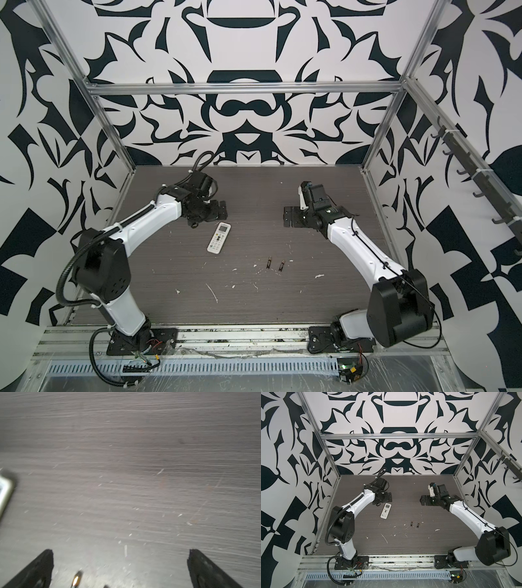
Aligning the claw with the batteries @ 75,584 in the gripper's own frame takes 77mm left and 170mm down.
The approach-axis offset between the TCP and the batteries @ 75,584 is 74mm.
